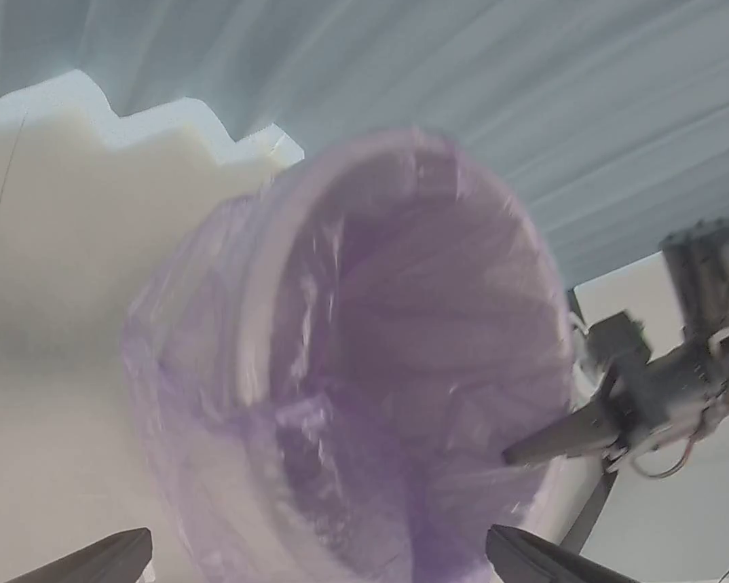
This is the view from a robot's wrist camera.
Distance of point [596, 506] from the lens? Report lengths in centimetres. about 119.7 centimetres
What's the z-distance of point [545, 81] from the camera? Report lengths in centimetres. about 60.0 centimetres
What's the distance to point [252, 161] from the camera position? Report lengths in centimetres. about 65.9 centimetres
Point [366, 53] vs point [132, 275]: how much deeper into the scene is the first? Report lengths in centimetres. about 16.3 centimetres
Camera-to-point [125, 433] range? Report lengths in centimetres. about 32.2 centimetres
